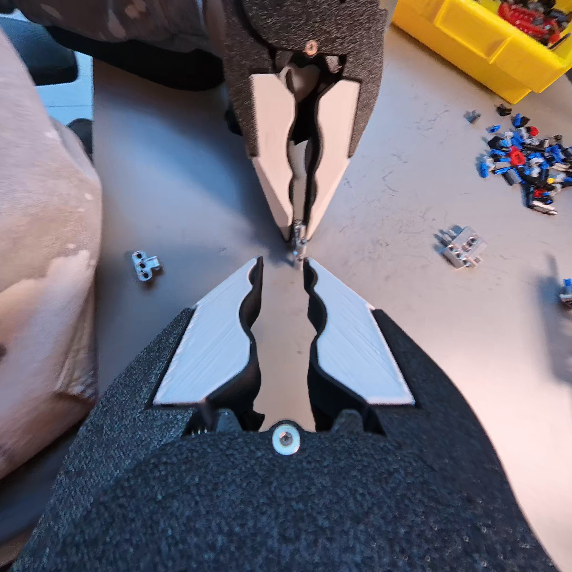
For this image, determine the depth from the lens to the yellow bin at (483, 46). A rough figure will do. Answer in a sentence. It's about 26 cm away.
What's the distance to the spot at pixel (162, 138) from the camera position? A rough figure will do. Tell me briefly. Maybe 21 cm.
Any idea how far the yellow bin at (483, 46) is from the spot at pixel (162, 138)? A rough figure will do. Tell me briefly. Around 35 cm.
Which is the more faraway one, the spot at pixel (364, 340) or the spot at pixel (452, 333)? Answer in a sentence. The more distant is the spot at pixel (452, 333).
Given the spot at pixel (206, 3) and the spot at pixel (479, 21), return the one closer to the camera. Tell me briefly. The spot at pixel (206, 3).
